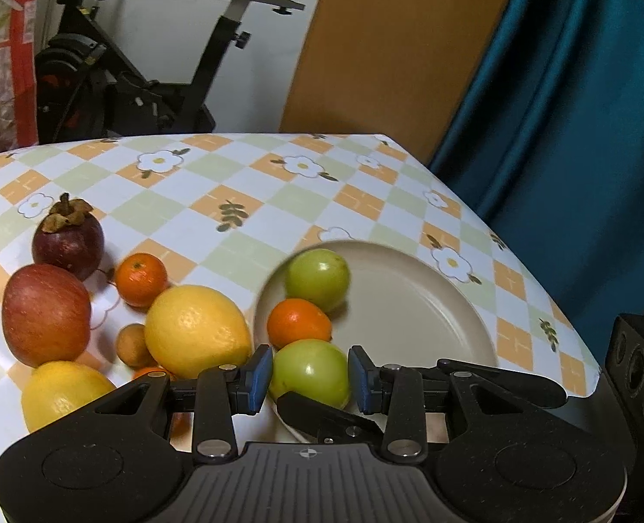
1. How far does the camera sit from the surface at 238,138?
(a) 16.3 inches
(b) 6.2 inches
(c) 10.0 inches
a
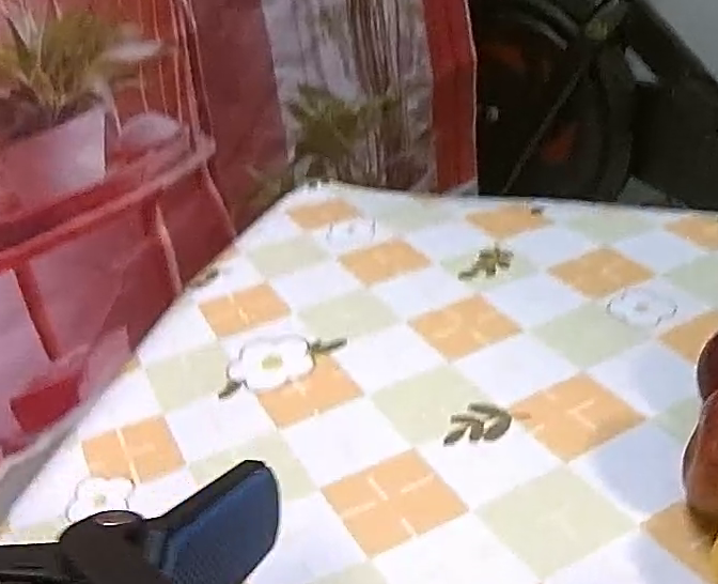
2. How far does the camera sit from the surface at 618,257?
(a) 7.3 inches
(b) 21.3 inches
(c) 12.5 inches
b
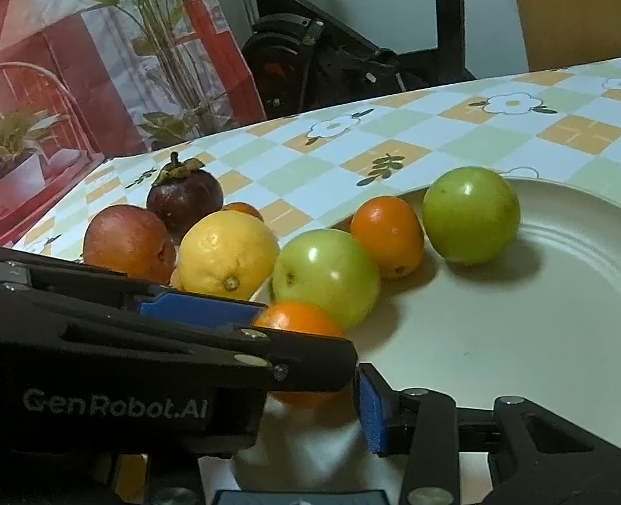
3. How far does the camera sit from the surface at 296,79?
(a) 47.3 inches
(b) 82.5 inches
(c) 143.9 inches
a
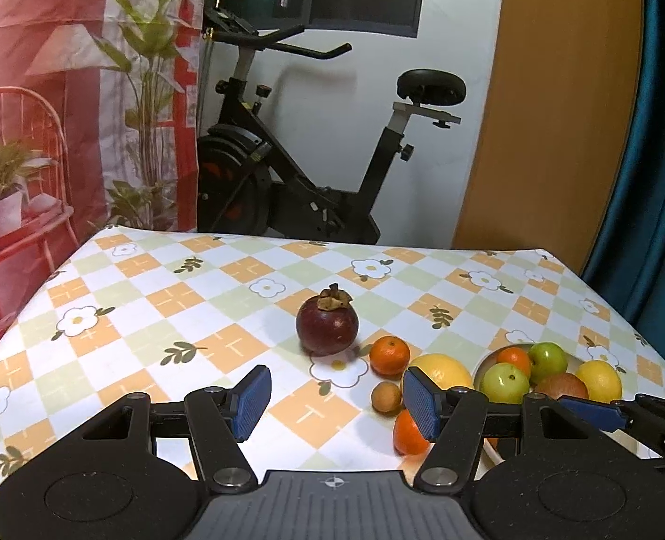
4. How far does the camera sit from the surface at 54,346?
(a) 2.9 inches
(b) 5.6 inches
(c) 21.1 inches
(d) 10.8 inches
d
